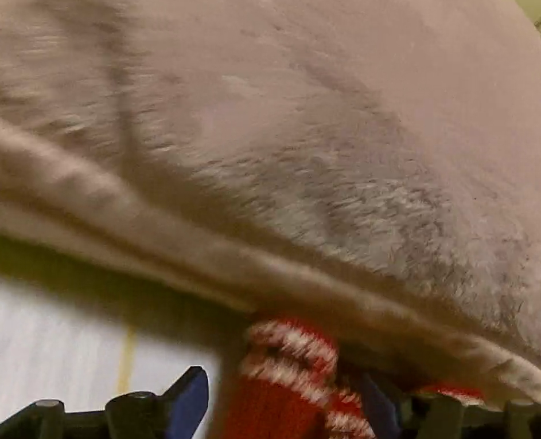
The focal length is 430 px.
Can you see whether pixel (485, 31) or pixel (137, 353) is farther from the camera?
pixel (485, 31)

Pixel (13, 241) to pixel (137, 353), how far? Roughly is fine.
approx. 7 centimetres

Distance between pixel (335, 19) and pixel (151, 341) please
Roughly is fine.
approx. 14 centimetres

Which is farther from the spot the photo was taken from, pixel (151, 341) or pixel (335, 19)?
pixel (151, 341)

For this image, determine the depth of pixel (13, 241). Roughly is fine.
approx. 15 centimetres

